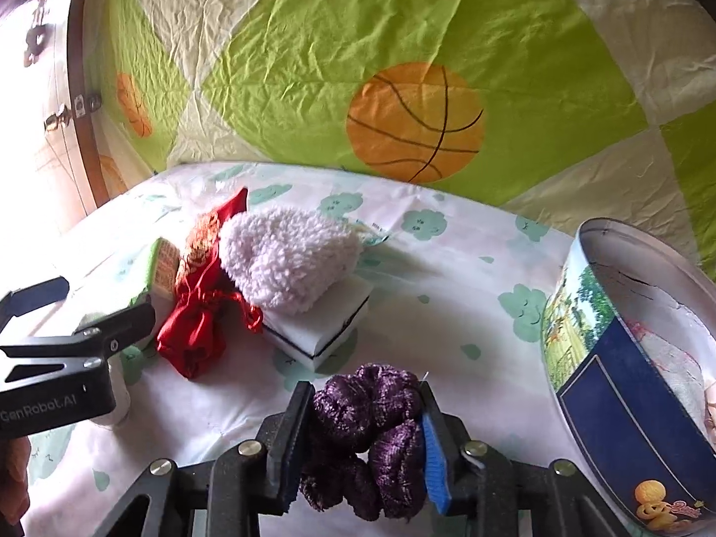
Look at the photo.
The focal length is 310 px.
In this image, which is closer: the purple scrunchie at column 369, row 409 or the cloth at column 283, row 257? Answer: the purple scrunchie
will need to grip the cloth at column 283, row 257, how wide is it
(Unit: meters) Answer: 0.073 m
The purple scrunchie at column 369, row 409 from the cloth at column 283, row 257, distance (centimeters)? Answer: 7.6 cm
